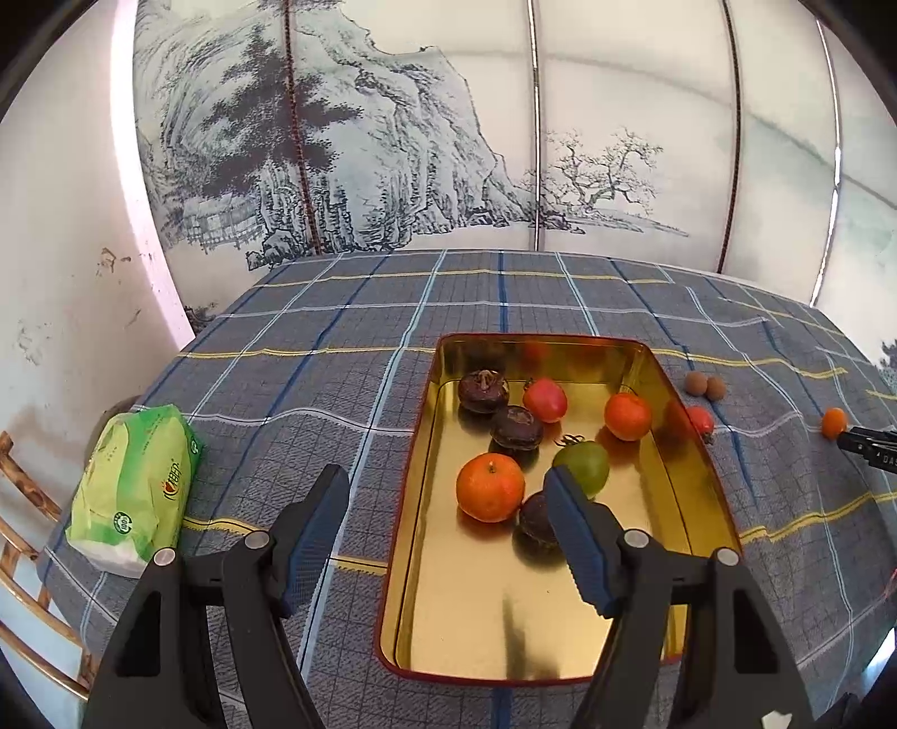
How far is the green tomato at pixel 586,463 located from the gold tin tray at pixel 701,466?
approximately 3.1 in
Camera distance of the green tomato at pixel 586,463?
approximately 7.6 in
What's the depth to the gold tin tray at pixel 701,466?
approximately 6.5 in
Can I get the width of the orange mandarin at pixel 489,487?
approximately 1.6 in
Can you tell how far the orange mandarin at pixel 489,487 is from the camera?
approximately 7.2 in
